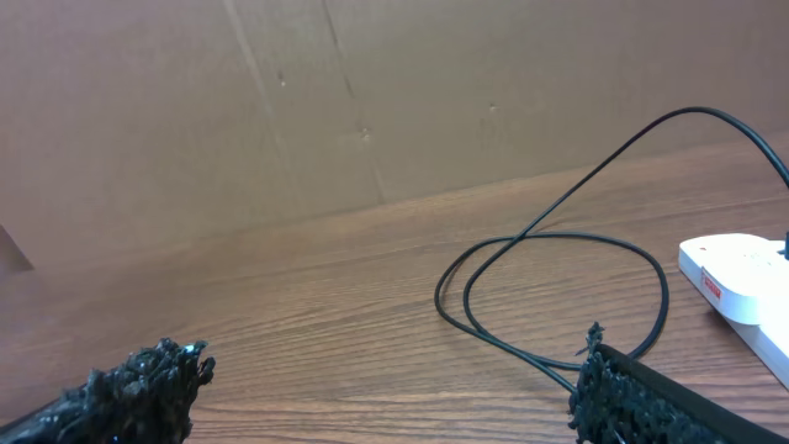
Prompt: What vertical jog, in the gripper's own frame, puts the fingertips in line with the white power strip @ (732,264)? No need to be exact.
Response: The gripper's vertical error to the white power strip @ (732,264), expressed in its own frame, is 8 cm down.

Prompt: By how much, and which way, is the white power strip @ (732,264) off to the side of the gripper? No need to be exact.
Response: The lateral offset of the white power strip @ (732,264) from the gripper fingertips is 25 cm to the right.

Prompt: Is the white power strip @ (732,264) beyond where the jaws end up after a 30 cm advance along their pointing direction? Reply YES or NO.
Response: NO.

